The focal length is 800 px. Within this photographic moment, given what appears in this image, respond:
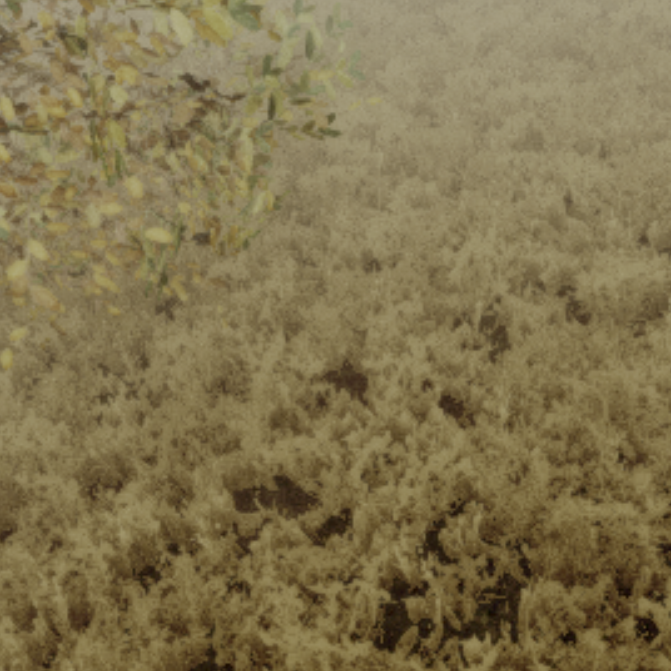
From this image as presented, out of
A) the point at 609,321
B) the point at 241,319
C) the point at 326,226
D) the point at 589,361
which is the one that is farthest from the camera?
the point at 326,226

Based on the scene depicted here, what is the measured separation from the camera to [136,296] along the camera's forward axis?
6.99m

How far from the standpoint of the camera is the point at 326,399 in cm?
597

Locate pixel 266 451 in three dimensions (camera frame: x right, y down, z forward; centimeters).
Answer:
(-46, 74, 522)

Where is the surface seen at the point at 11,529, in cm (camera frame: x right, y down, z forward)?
(-233, 137, 565)

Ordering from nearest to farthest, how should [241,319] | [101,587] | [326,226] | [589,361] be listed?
[101,587] → [589,361] → [241,319] → [326,226]

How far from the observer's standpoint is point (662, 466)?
4.97 metres

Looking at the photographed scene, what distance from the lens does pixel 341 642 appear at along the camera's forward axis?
14.8 ft

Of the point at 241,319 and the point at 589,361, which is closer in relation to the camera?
the point at 589,361

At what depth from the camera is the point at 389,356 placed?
5651 millimetres

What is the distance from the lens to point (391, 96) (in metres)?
8.95

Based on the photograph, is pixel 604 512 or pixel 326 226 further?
pixel 326 226

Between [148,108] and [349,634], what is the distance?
3.33 meters

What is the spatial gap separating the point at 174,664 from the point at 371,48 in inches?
289

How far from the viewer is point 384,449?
534cm

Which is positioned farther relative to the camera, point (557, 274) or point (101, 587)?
point (557, 274)

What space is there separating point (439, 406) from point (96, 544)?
2.59 m

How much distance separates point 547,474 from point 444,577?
832mm

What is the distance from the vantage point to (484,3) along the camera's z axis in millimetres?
10705

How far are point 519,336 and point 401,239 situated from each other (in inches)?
75.4

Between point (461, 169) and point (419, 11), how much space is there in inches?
168

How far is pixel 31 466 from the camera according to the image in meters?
5.57

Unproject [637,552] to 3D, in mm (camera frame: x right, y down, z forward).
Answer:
(1590, 1139, 4478)
